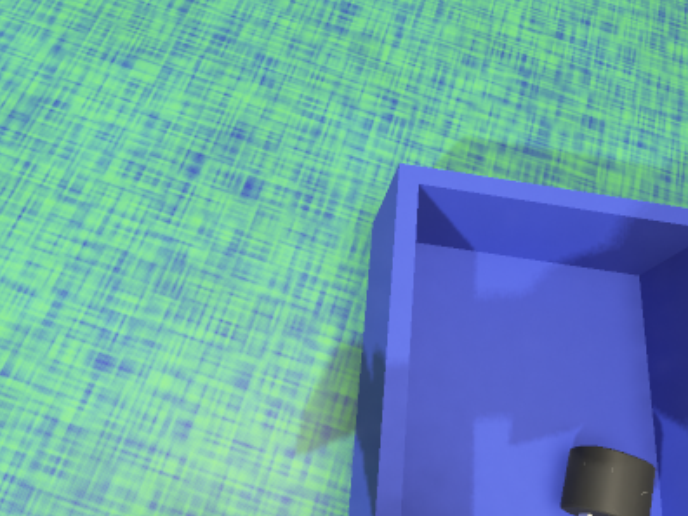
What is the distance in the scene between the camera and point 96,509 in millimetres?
203

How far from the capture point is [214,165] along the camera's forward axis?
0.873 ft

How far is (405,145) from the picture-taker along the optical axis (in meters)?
0.286

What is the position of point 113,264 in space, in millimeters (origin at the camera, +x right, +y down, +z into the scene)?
(-96, 3, 240)

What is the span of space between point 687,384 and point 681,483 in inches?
1.47

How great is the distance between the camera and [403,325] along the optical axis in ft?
0.642

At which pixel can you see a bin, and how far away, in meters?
(555, 372), 0.248 meters

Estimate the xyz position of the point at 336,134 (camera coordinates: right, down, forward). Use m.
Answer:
(-0.004, -0.059, 0.283)

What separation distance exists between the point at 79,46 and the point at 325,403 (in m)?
0.206

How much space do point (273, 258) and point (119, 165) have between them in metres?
0.081

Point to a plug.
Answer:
(607, 496)

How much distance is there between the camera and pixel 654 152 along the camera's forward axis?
12.11 inches

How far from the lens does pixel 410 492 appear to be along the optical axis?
220mm

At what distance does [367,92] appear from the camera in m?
0.295

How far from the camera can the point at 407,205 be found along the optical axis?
0.703 feet
